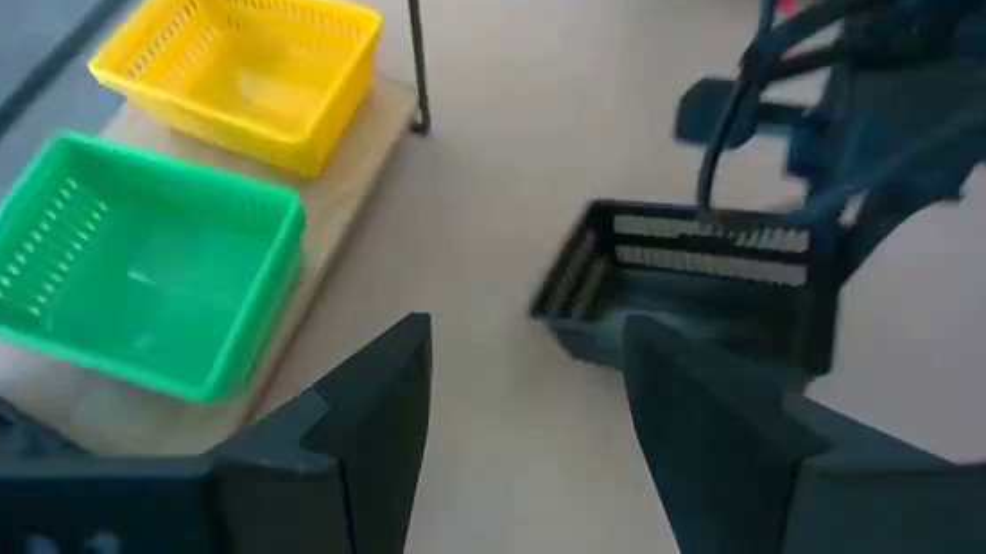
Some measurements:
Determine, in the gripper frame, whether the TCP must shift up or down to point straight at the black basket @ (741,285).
In the gripper frame, the vertical direction toward the black basket @ (741,285) is down.

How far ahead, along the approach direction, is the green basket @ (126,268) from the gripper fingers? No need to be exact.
The axial distance from the jaws to the green basket @ (126,268) is 0.23 metres.

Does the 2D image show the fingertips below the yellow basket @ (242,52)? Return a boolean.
True.

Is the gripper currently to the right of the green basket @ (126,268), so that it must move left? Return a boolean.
True

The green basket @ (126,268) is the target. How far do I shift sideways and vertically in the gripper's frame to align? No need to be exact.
In the gripper frame, pointing the fingers straight at the green basket @ (126,268) calls for a shift of 0.23 metres left and 0.09 metres down.

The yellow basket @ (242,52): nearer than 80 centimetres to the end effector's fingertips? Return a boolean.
True

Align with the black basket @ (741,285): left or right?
The black basket @ (741,285) is positioned to the gripper's right.

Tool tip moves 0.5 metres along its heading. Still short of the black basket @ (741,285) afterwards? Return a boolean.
False

